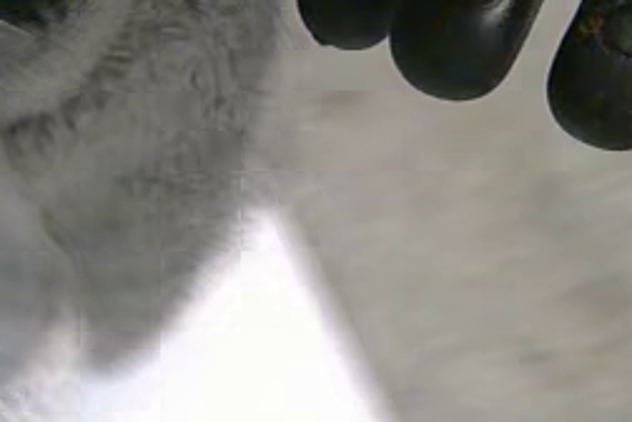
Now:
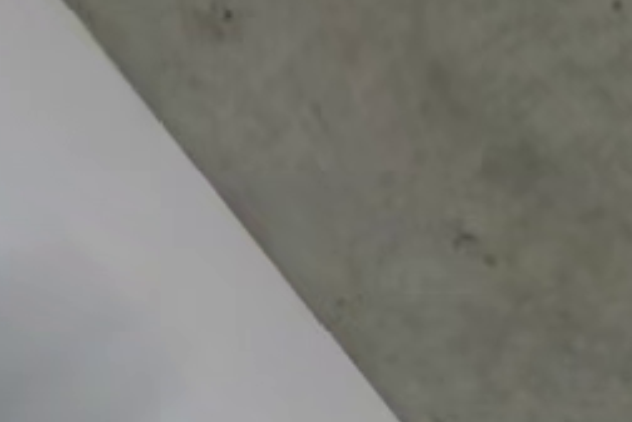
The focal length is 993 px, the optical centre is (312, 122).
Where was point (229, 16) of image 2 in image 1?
[350, 92]
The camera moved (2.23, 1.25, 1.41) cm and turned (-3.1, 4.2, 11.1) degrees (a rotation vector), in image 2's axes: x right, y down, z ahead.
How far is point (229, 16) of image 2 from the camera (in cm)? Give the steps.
Same point in image 1: (350, 92)
Lens distortion: small
Corrected for the turn = (350, 92) rotated by (3.1, -4.2, -11.1) degrees = (266, 39)
Shift in x = 266 - 229 = 37 px
Pixels from centre = 266 - 312 = -46 px
Depth = (focal length * move right - pixels from centre * move ahead) / shift = (993 * 2.23 - (-46) * 1.41) / 37 = (2214.39 - (-64.86)) / 37 = 2279.25 / 37 = 61.6 cm
